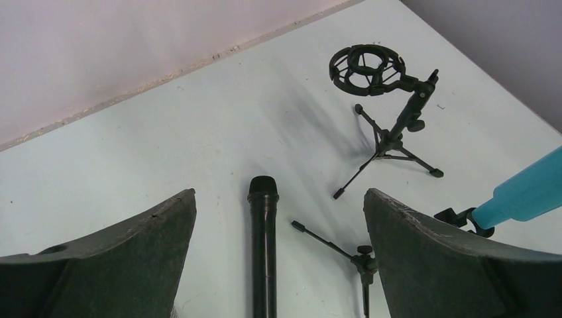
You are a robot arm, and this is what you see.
Give me the range from the camera to the surface at (442, 46). [mm] Format: JSON
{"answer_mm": 649}
Looking at this photo, what's the depth of the small tripod stand at (361, 260) (mm)? Format: JSON
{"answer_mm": 400}
Please report the distance between the lens and the surface at (424, 136). [mm] Format: JSON
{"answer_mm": 540}
Camera-to-surface at (70, 134) range (mm)? Format: JSON
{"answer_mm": 521}
The surface at (386, 118) closer than 300 millimeters to the lens? Format: JSON
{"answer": false}
